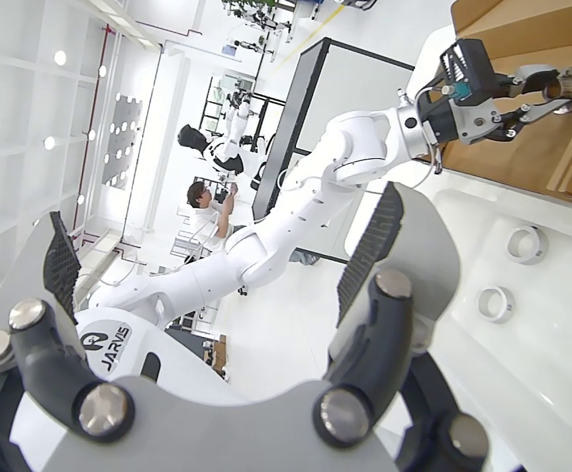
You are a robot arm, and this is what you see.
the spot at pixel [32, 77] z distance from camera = 351 cm.
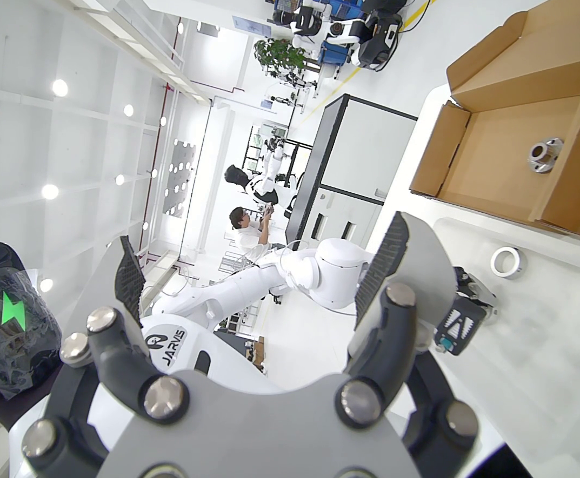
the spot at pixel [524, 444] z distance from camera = 34 cm.
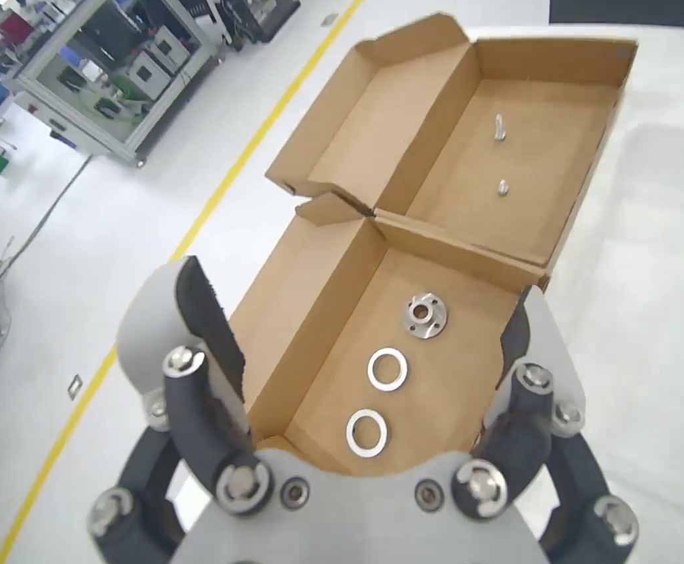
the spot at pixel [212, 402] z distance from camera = 8 cm.
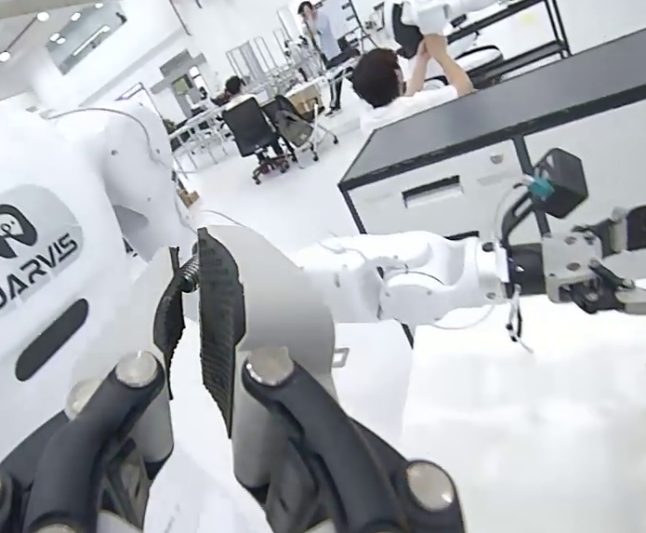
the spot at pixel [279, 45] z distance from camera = 591 cm.
